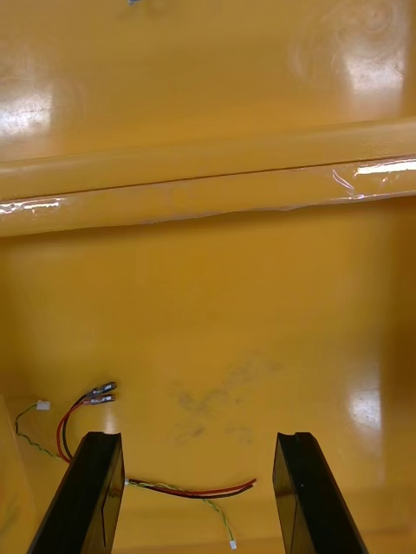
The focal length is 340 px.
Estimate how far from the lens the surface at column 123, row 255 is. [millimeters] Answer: Seen from the camera, the surface at column 123, row 255 lies at a depth of 219 mm.
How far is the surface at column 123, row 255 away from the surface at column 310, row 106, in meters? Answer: The distance from the surface at column 123, row 255 to the surface at column 310, row 106 is 0.143 m.
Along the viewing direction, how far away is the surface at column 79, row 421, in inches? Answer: The z-distance from the camera to the surface at column 79, row 421 is 9.8 in.
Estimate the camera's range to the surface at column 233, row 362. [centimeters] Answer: The distance from the camera to the surface at column 233, row 362 is 23.8 cm.
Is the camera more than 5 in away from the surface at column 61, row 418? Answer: Yes
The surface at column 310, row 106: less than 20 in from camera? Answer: Yes
